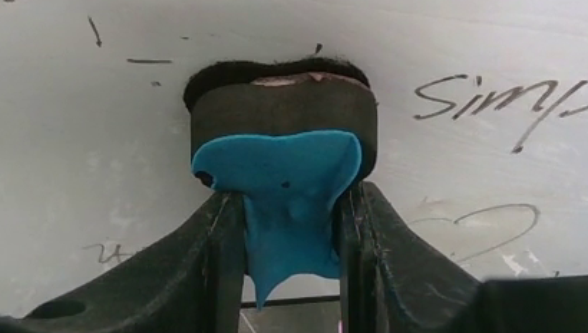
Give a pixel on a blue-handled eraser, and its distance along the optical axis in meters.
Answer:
(277, 183), 0.128 meters

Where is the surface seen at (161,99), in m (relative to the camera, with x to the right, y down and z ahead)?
(-0.028, -0.014, 0.131)

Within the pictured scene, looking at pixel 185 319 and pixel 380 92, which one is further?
pixel 380 92

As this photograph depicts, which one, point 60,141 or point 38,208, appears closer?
point 60,141

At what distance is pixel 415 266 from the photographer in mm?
91

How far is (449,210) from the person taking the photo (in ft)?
0.63

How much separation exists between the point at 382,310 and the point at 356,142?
52mm

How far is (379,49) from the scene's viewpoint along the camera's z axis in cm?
11.9

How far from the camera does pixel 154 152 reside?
0.494 feet

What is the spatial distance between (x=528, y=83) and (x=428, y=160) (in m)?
0.04

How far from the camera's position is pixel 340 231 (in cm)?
13.3

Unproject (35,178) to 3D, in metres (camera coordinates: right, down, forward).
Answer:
(-0.065, 0.003, 0.162)

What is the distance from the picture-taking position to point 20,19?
0.11m

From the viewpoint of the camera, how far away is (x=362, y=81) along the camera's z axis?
5.04 inches

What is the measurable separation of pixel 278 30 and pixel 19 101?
59 mm

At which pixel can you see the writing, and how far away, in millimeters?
[571,98], 139 millimeters

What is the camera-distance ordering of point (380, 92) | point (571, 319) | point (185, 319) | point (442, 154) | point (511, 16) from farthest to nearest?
point (442, 154) → point (380, 92) → point (511, 16) → point (185, 319) → point (571, 319)

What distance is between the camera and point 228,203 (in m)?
0.13

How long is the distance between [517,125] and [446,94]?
0.087 feet
